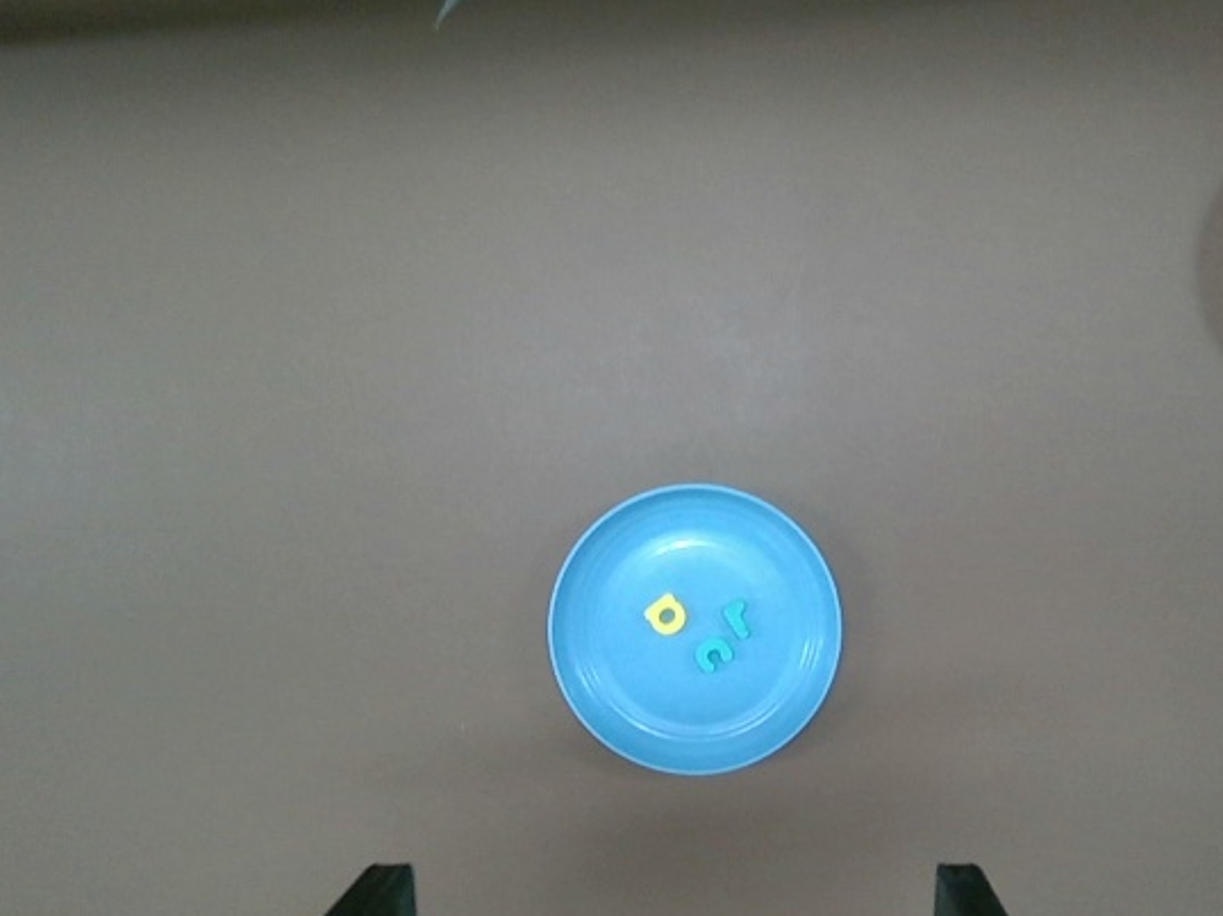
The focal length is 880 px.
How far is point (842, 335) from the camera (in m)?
0.614
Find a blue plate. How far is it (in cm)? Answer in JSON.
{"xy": [694, 605], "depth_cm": 61.5}
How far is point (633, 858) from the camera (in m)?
0.628
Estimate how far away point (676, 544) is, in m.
0.613
